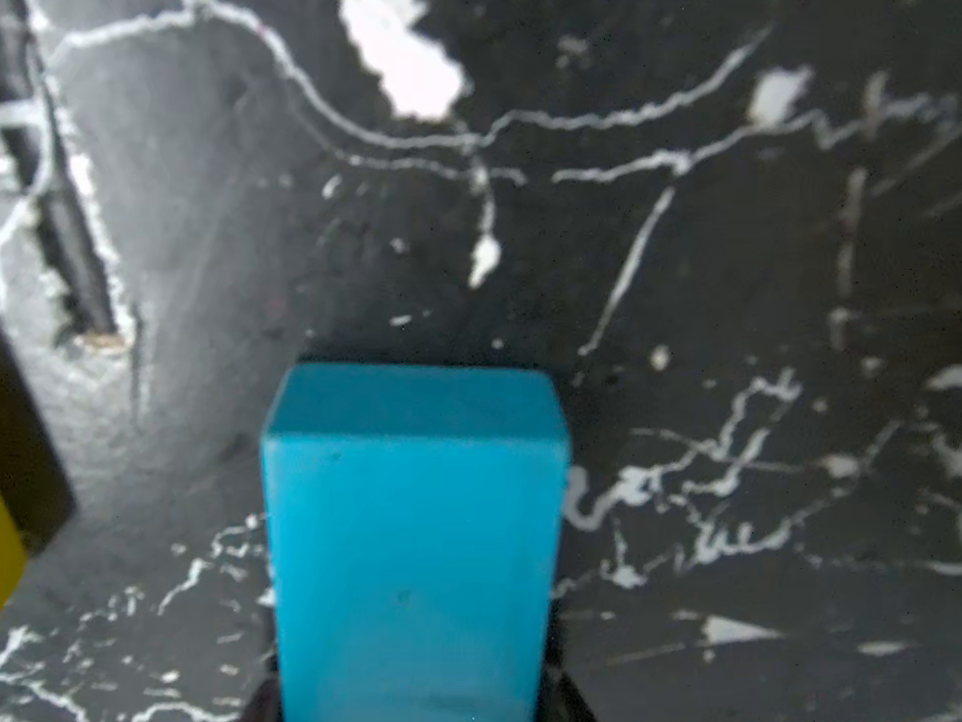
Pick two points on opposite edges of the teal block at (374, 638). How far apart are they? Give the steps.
True span ≈ 2.9 cm
Opposite edges: (278, 638), (544, 638)
Span in the image = 544 - 278 = 266 px
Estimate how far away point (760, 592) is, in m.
0.09
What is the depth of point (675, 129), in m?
0.06
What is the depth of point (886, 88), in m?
0.06
